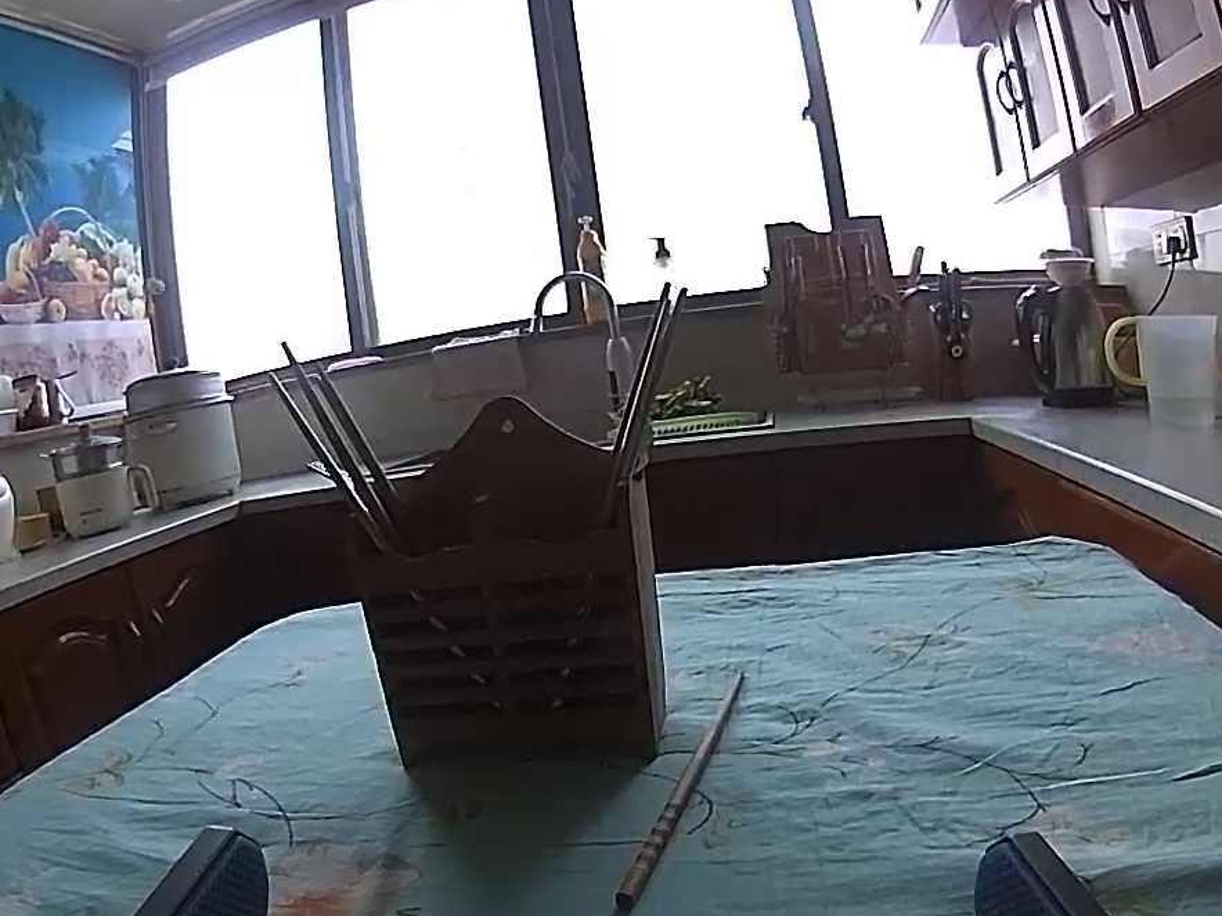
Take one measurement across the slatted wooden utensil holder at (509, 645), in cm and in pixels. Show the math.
Actual size ≈ 19.1 cm
Edge pixels: (486, 407), (521, 754)
Size in the image = √((521 - 486)² + (754 - 407)²) = 349 px
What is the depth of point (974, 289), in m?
1.726
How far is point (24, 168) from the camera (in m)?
1.653
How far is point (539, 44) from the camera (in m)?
1.963
